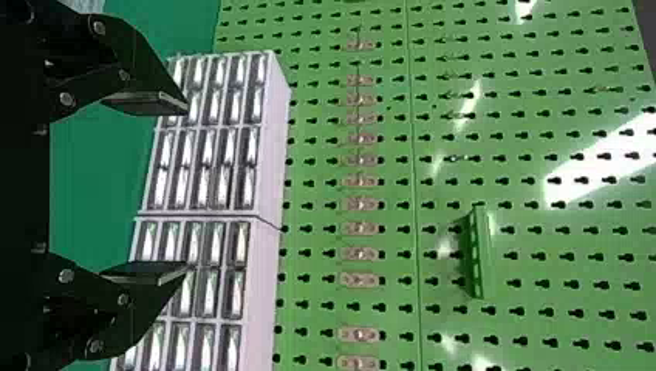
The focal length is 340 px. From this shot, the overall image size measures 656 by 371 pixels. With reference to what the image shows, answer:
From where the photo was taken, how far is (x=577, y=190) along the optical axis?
64.6cm

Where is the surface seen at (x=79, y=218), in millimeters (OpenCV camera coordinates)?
(-359, 44, 476)

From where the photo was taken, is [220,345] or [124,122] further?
[124,122]

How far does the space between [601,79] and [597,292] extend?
0.445 meters

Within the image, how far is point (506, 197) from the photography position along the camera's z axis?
2.170ft

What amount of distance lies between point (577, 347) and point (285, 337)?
1.709 ft

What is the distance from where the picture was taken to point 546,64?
73.0 centimetres

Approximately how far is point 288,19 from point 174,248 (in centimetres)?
63.8

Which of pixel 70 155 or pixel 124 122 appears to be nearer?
pixel 70 155

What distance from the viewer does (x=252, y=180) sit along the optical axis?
574 mm

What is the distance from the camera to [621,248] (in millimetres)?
609

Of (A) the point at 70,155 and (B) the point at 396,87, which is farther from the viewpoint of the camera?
(B) the point at 396,87

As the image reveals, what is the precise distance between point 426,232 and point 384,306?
0.546 feet

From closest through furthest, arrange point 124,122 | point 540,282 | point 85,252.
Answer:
point 85,252, point 124,122, point 540,282

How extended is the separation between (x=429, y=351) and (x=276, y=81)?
1.971ft

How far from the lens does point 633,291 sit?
0.585m

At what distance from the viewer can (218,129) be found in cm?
61.7

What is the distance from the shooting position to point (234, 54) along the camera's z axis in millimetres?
662

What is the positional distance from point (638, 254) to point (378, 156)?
1.668 feet

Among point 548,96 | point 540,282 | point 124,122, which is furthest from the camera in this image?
point 548,96

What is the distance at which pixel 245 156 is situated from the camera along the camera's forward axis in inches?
23.32

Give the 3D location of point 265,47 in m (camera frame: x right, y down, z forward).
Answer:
(-0.163, -0.360, 0.846)

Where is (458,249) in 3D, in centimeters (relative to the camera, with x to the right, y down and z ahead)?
(25.0, 11.8, 64.5)
